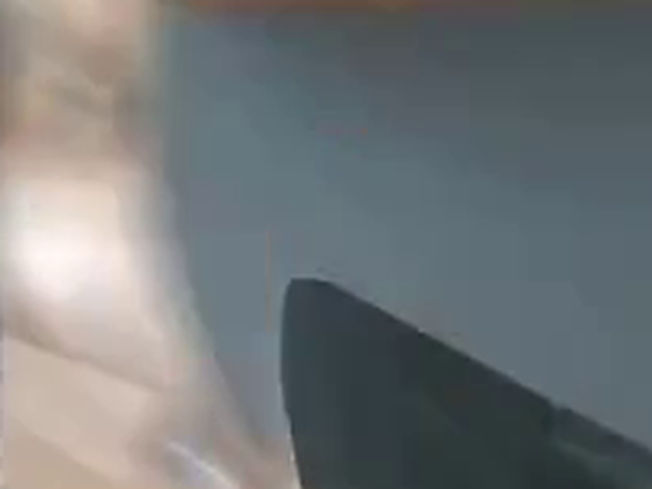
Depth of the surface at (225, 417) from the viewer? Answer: 40.7 cm
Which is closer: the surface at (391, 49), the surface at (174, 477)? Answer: the surface at (391, 49)
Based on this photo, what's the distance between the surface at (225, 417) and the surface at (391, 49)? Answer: 15.4 cm
